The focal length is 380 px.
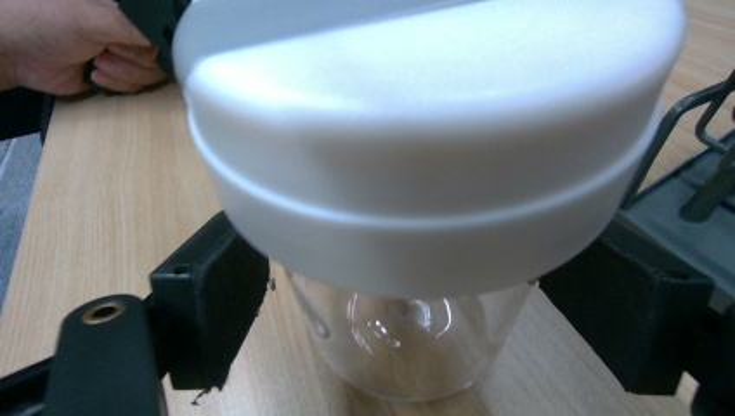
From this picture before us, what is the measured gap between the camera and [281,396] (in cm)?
13.0

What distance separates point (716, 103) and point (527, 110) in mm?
132

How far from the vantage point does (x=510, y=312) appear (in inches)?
5.48

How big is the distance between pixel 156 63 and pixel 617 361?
301 mm

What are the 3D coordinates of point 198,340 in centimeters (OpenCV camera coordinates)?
(-3.0, 2.4, 6.8)

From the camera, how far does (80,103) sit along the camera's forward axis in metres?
0.276

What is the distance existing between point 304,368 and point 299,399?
1.1cm

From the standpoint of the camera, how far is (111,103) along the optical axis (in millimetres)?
274

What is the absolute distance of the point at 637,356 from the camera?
0.222 ft

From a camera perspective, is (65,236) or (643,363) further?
(65,236)

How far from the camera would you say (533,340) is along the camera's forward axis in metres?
0.136

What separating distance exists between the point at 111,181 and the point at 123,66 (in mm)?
95

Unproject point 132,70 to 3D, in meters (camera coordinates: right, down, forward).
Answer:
(-0.163, -0.096, 0.260)

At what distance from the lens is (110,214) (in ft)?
0.642

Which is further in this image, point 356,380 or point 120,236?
point 120,236

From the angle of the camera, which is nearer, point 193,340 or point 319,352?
point 193,340

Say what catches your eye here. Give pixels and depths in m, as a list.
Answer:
- jar (434,130): 0.044 m

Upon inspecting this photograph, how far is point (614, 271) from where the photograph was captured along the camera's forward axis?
7.2 centimetres
